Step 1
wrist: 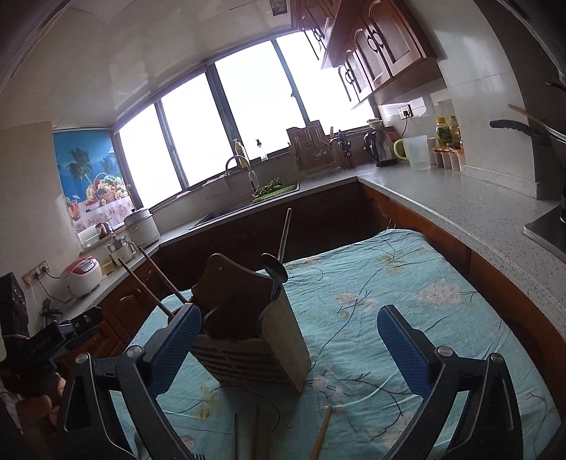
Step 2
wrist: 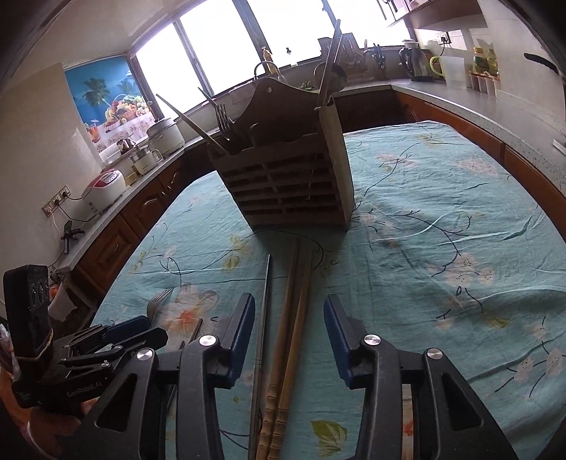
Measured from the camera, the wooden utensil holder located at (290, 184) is 21.7 cm away.
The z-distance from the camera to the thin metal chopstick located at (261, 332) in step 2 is 17.3 cm.
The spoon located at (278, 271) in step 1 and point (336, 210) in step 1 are 102.7 cm apart.
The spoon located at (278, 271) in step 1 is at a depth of 19.2 cm.
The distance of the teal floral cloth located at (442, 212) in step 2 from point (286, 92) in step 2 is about 21.6 cm.
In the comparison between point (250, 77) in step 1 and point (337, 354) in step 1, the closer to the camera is point (337, 354) in step 1.
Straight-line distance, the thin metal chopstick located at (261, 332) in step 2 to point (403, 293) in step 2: 12.2 cm.
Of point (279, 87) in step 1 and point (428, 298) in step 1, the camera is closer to point (428, 298) in step 1.
